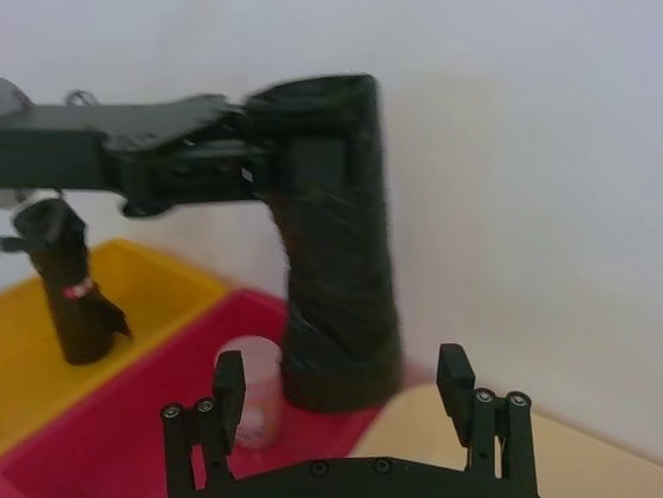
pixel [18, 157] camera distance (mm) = 177
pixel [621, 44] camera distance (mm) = 212
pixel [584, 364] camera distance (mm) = 300
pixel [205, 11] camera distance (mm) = 350
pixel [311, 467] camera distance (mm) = 108
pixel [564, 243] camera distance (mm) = 272
